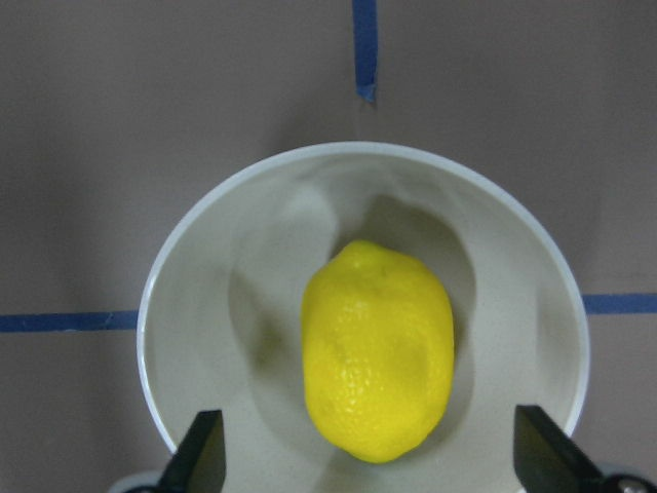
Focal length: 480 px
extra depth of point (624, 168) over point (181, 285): 0.029 metres
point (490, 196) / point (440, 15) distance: 0.096 metres
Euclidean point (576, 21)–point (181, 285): 0.185 metres
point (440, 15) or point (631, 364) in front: point (440, 15)
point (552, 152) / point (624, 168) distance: 0.031 metres
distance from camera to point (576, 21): 0.190 metres
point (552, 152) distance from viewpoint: 0.204 metres
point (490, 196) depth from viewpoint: 0.141 metres
